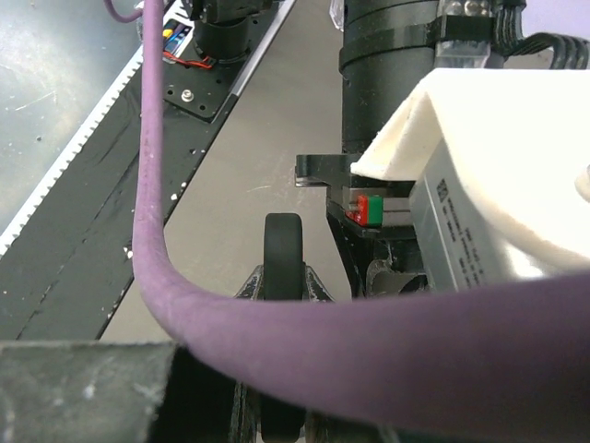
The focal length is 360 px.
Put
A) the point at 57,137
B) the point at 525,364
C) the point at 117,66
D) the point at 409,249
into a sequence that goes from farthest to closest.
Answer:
the point at 117,66 > the point at 57,137 > the point at 409,249 > the point at 525,364

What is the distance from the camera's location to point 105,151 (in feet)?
1.243

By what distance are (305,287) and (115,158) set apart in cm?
34.2

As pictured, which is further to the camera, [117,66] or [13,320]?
[117,66]

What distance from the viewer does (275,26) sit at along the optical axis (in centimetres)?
46.5

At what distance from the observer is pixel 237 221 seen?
38.8cm

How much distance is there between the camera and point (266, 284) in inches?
4.10

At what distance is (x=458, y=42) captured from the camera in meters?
0.105

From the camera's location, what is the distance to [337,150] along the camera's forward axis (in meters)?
0.430

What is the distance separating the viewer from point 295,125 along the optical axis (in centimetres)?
43.1

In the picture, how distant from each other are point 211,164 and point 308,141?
116 millimetres

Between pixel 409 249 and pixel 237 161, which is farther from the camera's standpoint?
pixel 237 161

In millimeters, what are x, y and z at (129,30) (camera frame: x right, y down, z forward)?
(-197, -230, 425)

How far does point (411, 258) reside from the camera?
100mm

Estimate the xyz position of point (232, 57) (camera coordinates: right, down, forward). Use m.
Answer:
(-0.072, -0.194, 0.419)

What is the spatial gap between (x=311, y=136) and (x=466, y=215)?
393mm

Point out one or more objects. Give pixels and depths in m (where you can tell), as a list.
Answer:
- phone (283,249): 0.105 m
- purple cable (152,231)

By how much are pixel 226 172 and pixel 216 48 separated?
0.139 meters
